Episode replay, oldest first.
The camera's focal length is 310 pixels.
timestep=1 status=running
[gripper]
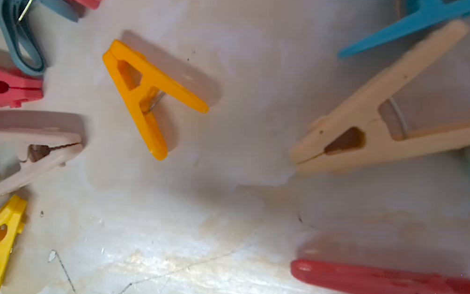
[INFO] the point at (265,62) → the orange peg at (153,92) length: 1.8 inches
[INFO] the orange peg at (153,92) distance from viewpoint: 5.1 inches
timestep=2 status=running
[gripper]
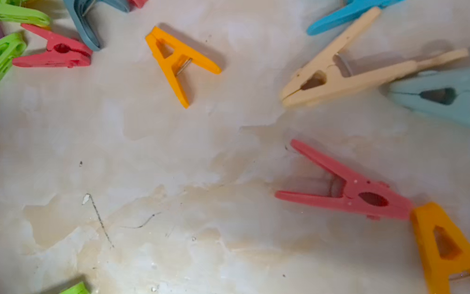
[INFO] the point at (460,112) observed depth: 6.3 inches
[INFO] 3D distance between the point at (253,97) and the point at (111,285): 5.3 inches
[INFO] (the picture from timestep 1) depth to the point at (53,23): 5.4 inches
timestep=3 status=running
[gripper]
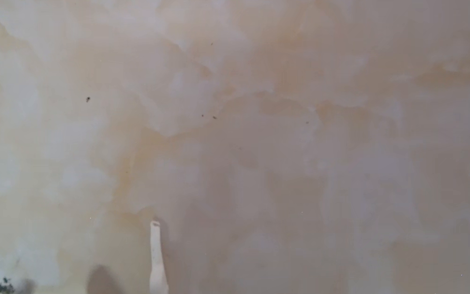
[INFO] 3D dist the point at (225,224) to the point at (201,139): 1.3 inches
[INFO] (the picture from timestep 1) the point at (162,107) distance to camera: 5.2 inches
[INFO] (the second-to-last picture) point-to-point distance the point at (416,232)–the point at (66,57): 8.3 inches
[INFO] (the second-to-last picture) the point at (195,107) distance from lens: 7.3 inches
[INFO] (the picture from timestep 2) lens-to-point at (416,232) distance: 6.6 inches
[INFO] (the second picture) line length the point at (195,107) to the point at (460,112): 4.9 inches
